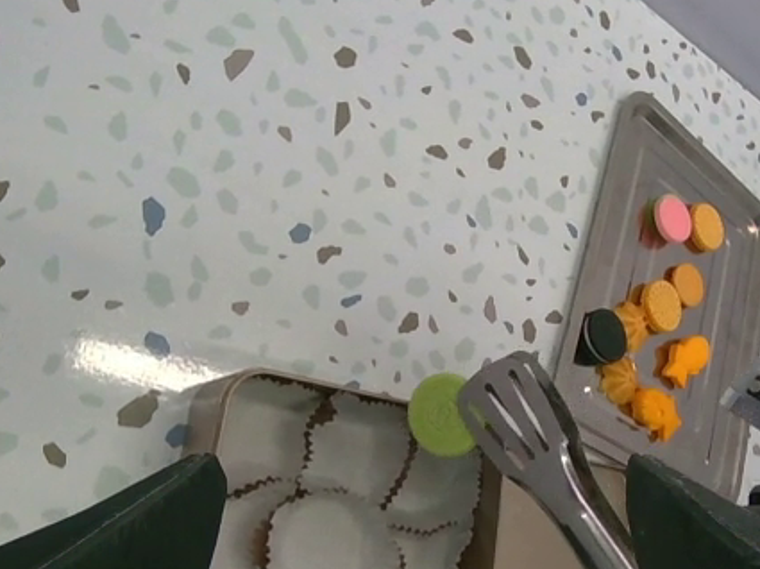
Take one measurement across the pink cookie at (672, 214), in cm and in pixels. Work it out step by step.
Physical size ≈ 4.5 cm
Endpoints: (672, 195), (672, 242)
Size in the image = 242 − 195 = 47 px
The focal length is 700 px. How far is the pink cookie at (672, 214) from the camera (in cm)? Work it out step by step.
Depth = focal length × physical size / size in the image = 700 × 4.5 / 47 = 67.0 cm
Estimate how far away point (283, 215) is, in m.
0.436
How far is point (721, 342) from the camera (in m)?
0.700
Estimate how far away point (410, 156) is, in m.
0.501
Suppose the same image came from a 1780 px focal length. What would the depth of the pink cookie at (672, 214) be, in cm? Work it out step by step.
Depth = focal length × physical size / size in the image = 1780 × 4.5 / 47 = 170.4 cm
